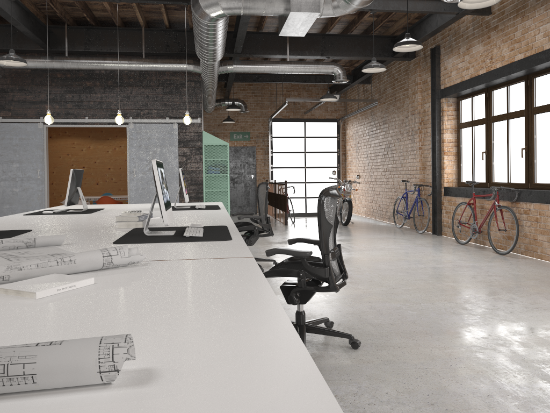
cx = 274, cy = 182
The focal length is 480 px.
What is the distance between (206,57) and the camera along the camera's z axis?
7.44 metres

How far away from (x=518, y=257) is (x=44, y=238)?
19.8ft

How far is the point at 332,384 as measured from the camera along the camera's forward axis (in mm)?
2607

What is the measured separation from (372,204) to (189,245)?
10.5 m

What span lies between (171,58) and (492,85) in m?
5.92

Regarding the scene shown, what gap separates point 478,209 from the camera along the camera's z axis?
7719mm

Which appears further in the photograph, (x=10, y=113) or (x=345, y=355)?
(x=10, y=113)

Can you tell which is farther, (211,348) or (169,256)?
(169,256)

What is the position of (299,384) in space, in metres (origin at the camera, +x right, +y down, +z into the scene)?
(0.04, 0.36, 0.85)

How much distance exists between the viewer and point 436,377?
268 centimetres

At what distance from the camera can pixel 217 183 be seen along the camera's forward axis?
999 centimetres

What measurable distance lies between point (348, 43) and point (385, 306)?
22.5ft

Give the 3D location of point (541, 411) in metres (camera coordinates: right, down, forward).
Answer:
(1.28, 1.10, 2.29)

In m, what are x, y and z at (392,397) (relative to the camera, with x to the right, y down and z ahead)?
(0.61, 1.11, 2.45)

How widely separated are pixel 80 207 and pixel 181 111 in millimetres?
3756

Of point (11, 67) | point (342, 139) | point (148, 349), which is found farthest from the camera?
point (342, 139)

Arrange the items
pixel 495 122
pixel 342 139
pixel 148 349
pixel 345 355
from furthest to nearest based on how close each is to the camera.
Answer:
pixel 342 139 > pixel 495 122 > pixel 345 355 > pixel 148 349

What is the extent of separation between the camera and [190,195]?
9.55 m

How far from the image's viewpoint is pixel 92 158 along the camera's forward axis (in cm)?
1411

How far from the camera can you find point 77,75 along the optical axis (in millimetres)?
9223

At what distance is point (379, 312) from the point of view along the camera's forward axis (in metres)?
3.98

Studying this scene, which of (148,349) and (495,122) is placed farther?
(495,122)

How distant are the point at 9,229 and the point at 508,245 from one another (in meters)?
6.05
